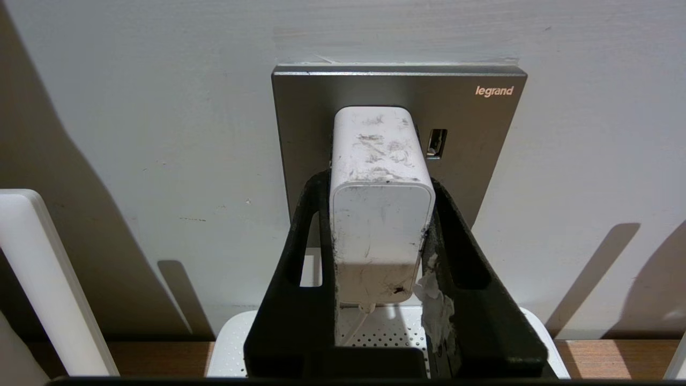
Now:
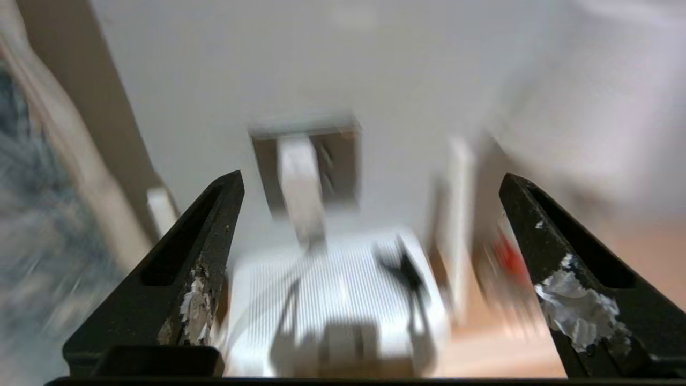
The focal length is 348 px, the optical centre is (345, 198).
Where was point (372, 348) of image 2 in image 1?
out of view
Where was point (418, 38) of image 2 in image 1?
out of view
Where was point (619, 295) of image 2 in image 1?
on the gripper
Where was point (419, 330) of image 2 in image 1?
out of view
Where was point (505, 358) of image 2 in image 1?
out of view
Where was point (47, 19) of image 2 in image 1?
out of view
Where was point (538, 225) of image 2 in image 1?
on the gripper
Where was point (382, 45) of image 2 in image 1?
out of view
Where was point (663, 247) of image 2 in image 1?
out of view
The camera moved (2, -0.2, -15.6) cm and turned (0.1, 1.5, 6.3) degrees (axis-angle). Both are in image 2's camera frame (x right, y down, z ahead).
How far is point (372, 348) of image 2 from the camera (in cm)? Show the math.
In image 1: out of view, so can't triangulate
Depth by eye ≈ 30.9 cm
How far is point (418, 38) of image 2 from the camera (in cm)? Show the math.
In image 1: out of view, so can't triangulate
Depth by eye ≈ 24.8 cm
